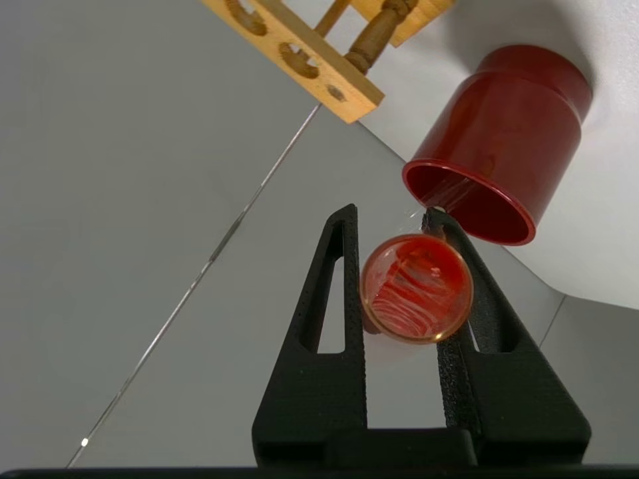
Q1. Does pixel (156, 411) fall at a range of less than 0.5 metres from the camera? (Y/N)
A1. Y.

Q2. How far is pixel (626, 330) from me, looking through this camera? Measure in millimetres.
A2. About 614 millimetres.

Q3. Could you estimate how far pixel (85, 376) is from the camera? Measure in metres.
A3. 0.383 metres or so.

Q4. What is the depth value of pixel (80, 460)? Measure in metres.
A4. 0.387 metres.

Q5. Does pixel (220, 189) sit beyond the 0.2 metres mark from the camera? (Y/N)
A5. Y.

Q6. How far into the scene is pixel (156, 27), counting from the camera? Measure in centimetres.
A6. Approximately 37.4 centimetres.

